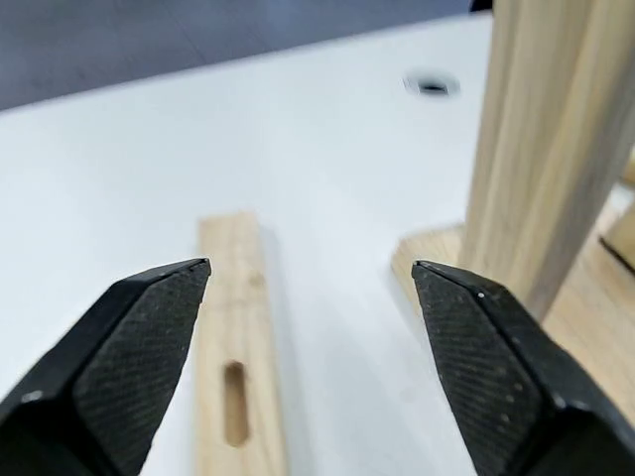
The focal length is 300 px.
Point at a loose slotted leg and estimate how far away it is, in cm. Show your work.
Location: (236, 377)
Endpoints: (196, 345), (272, 344)
Apparent span = sqrt((272 - 196)^2 + (345 - 344)^2) = 76 px
Physical span ≈ 3.5 cm
Depth = focal length * physical span / apparent span = 300 * 3.5 / 76 = 13.8 cm
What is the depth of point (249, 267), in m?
0.17
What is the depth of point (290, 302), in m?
0.17
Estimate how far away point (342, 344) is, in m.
0.15
